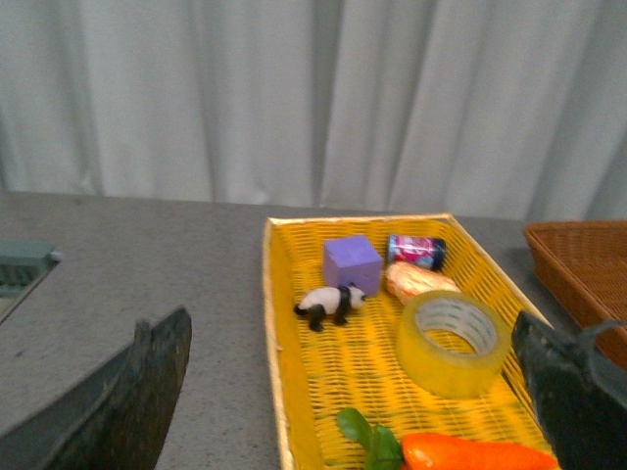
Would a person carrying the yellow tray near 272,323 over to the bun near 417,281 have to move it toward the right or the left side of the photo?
right
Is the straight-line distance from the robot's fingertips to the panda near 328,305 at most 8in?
no
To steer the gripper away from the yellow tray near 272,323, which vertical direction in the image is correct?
up
